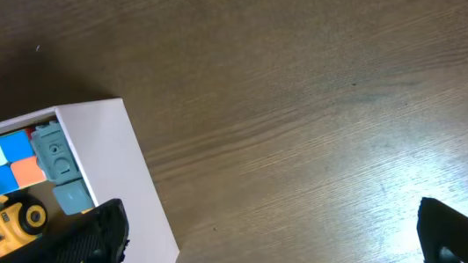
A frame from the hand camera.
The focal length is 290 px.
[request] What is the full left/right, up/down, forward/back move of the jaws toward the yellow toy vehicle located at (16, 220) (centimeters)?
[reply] Left by 24.2 centimeters, down by 14.0 centimeters, forward by 13.2 centimeters
